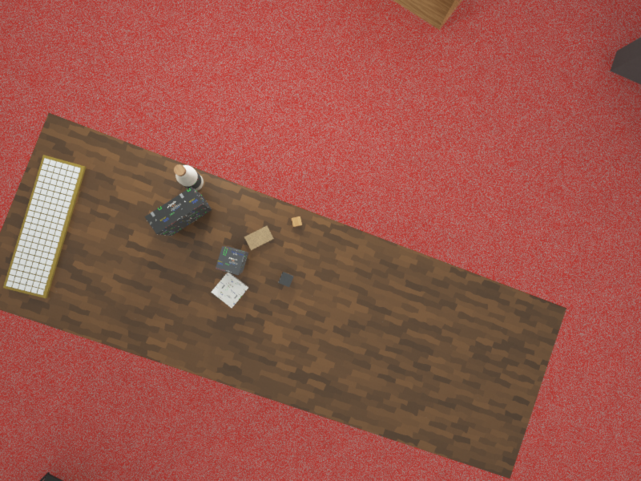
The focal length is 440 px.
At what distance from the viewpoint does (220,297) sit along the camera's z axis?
143.8cm

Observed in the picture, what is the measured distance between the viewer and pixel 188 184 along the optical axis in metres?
1.322

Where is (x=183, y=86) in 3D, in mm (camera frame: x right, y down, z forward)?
(-705, -792, 2274)

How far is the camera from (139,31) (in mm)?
2255

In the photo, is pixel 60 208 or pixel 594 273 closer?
pixel 60 208

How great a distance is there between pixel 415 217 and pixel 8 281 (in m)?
1.816

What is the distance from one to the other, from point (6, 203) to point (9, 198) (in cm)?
2.6

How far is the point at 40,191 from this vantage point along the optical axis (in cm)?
139.5

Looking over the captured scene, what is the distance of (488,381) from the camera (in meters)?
1.557

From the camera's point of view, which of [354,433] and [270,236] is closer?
[270,236]

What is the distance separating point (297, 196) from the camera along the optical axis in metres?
2.328

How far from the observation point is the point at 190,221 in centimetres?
141.5

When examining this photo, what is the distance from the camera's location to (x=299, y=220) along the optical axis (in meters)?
1.465

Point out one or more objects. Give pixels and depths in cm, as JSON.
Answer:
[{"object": "keyboard", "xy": [44, 227], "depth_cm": 139.2}, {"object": "box", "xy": [230, 289], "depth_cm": 144.2}]

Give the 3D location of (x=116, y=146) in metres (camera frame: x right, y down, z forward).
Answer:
(-0.661, -0.305, 1.436)

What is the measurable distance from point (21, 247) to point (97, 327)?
0.340 meters

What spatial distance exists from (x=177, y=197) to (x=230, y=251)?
21.4 cm

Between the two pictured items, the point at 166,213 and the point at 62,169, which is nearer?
the point at 166,213
